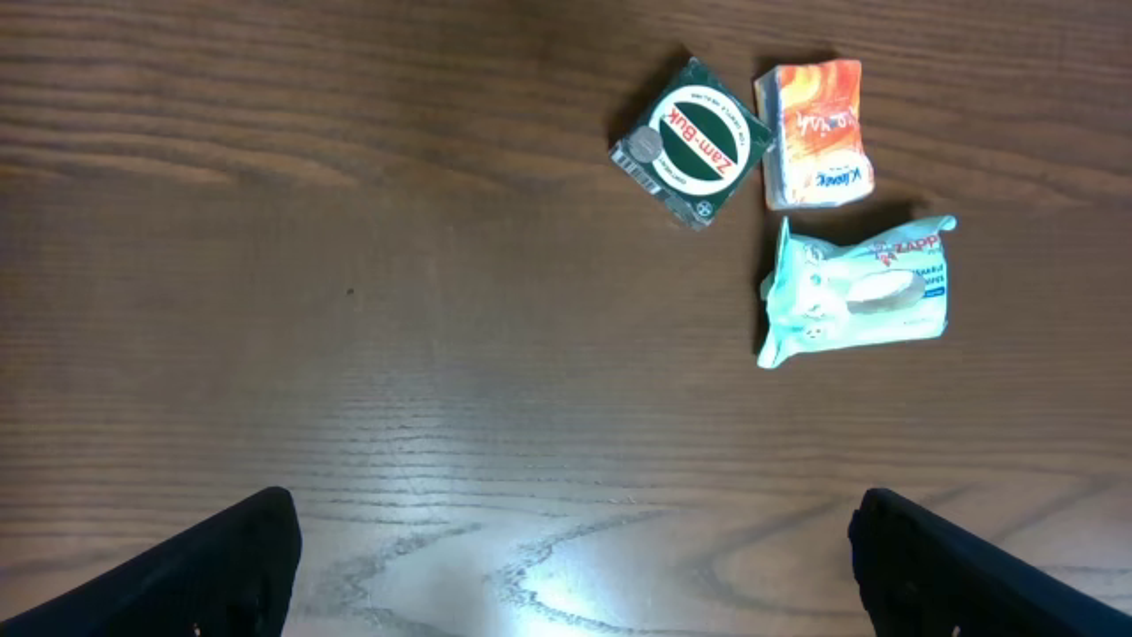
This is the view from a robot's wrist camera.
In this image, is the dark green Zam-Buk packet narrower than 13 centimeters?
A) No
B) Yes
B)
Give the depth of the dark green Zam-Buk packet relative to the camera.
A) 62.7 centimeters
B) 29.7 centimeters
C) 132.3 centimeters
B)
